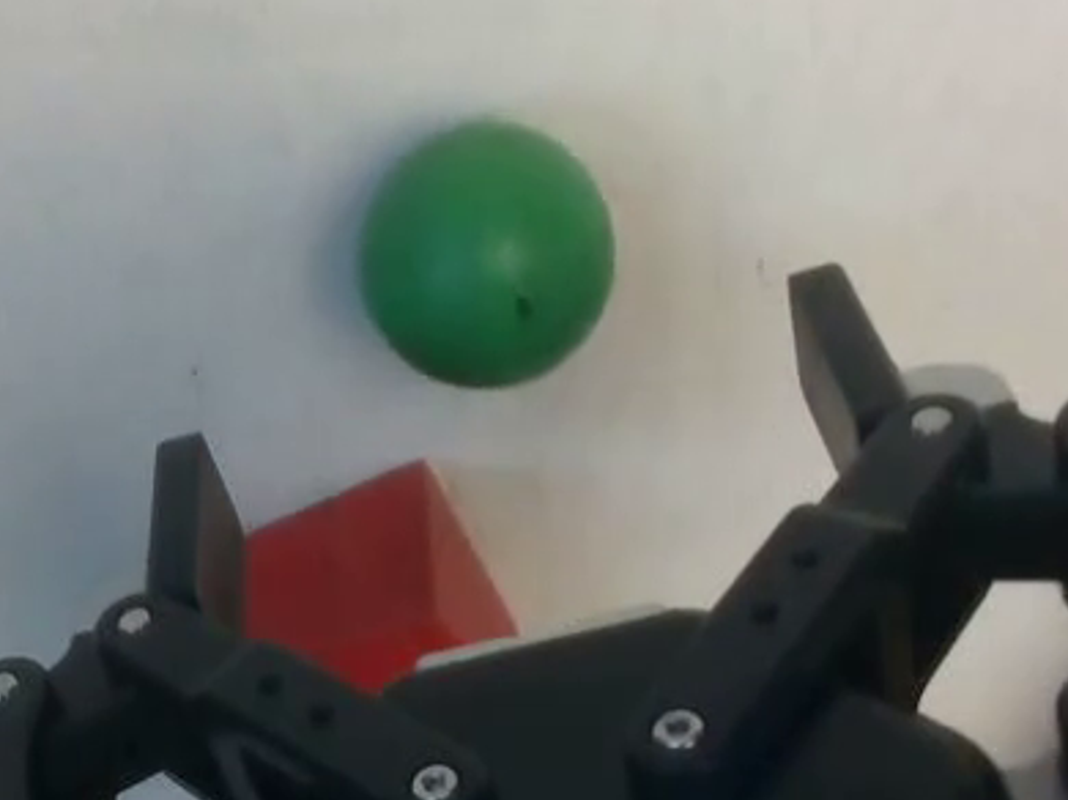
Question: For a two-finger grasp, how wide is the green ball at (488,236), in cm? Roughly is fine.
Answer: Probably around 4 centimetres.

